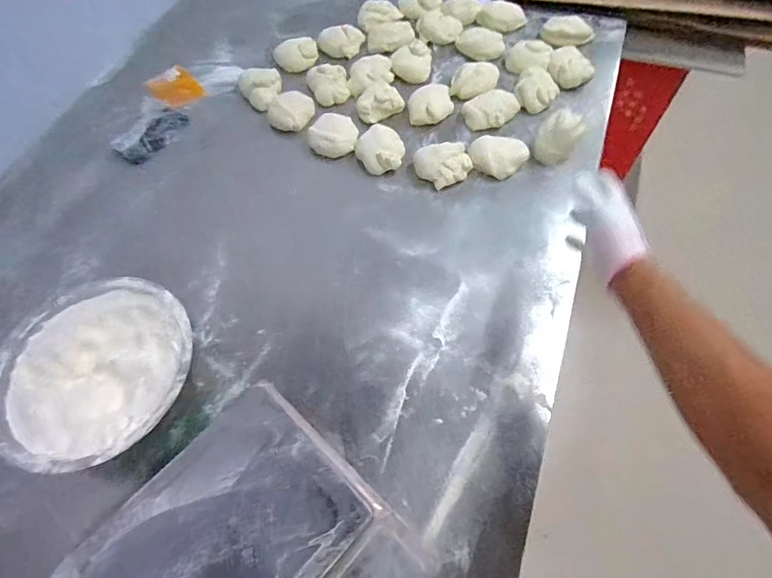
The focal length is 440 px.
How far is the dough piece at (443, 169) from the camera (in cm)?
87.8
